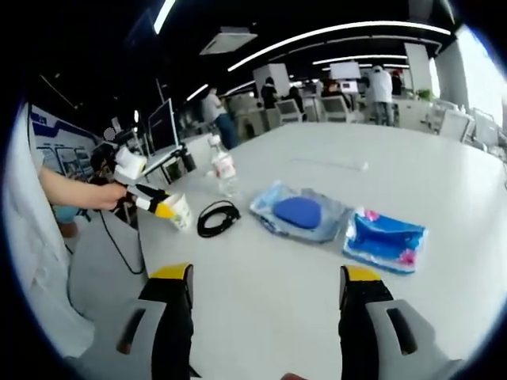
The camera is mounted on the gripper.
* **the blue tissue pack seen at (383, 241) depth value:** 20.7 cm
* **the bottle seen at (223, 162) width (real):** 5.5 cm
